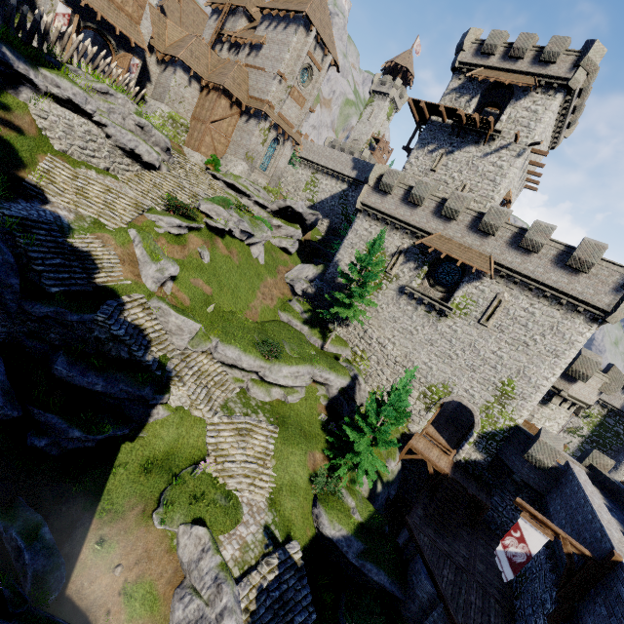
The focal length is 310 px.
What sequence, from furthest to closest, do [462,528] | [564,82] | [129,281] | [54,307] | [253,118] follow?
[253,118] > [564,82] > [462,528] > [129,281] > [54,307]

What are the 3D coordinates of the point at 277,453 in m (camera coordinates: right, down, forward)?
(-2.00, 8.18, 17.98)

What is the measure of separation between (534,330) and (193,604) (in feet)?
79.7

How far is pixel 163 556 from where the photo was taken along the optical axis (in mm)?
12367

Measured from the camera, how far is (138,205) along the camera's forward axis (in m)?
20.1

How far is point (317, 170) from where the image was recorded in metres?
47.2

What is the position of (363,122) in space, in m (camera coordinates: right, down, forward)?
(11.26, -41.71, 68.62)

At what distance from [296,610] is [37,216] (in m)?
21.4

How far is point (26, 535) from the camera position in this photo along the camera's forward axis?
10.4 metres

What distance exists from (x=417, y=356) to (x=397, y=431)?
6242 mm

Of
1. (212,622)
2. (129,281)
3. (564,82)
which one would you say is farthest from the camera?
(564,82)

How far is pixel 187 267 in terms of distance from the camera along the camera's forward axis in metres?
21.5

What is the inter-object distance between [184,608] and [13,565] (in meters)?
5.82

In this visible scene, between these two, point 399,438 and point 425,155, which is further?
point 425,155

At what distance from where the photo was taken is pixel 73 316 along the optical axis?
1330 cm

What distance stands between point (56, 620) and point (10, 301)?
36.6ft

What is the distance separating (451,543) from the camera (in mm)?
18562

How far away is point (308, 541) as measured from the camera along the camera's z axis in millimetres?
16641

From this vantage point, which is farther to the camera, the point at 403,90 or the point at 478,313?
the point at 403,90

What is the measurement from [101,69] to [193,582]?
30347 mm

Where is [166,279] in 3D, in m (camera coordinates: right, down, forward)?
(-8.85, -1.98, 18.95)

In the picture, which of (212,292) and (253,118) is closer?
(212,292)

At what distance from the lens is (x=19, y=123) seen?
1698 centimetres
